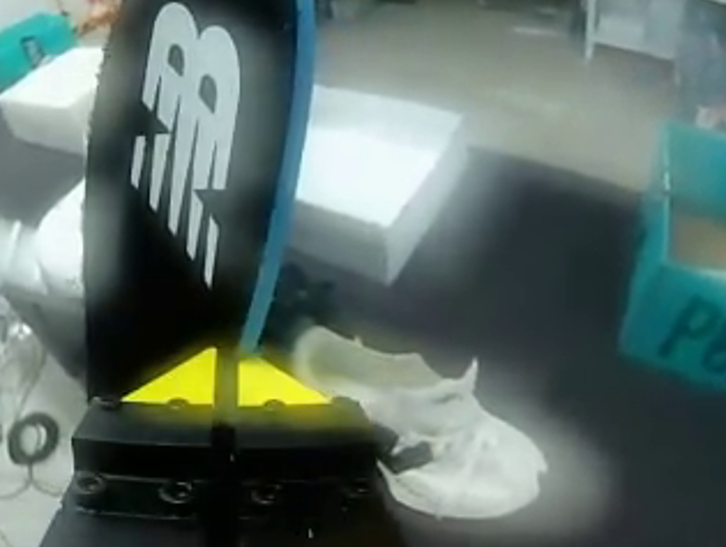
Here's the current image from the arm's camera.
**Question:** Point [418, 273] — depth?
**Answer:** 0.7 m

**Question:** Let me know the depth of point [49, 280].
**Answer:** 0.4 m

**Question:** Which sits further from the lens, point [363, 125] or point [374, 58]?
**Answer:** point [374, 58]

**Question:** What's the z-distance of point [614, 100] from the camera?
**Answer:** 2.2 m

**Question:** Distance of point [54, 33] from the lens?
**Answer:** 1.3 m

